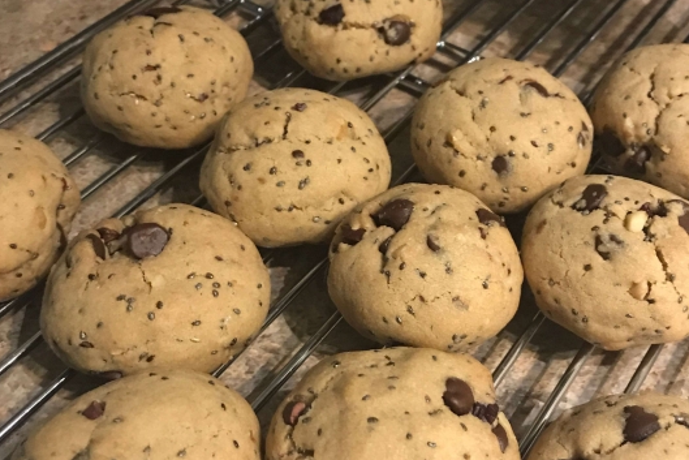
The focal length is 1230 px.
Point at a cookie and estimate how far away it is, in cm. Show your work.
Location: (393, 456)
Edge pixels: (266, 456), (519, 456)
Size in the image = 519 - 266 = 253 px
Physical size ~ 5.0 cm
Distance from the camera = focal length * physical size / size in the image = 1230 * 5.0 / 253 = 24.3 cm
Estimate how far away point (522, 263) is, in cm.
28.3
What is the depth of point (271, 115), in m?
0.296
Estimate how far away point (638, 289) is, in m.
0.268
